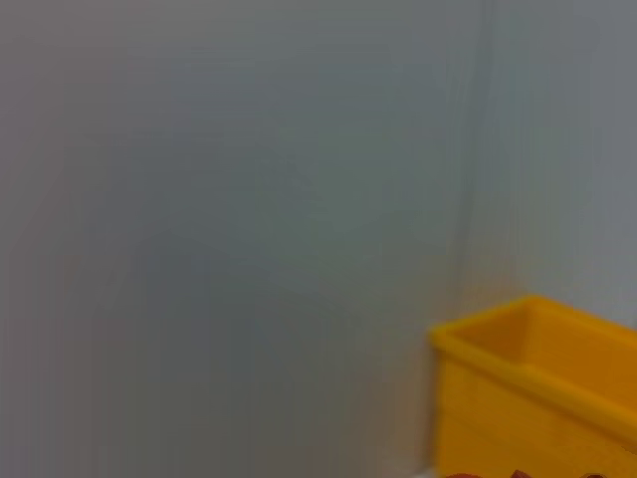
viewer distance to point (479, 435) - 0.396 m
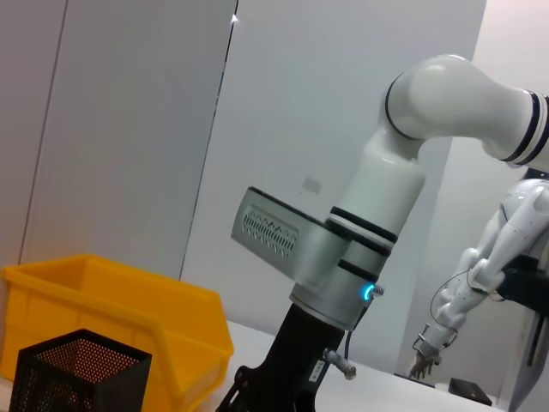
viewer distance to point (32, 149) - 0.529 m
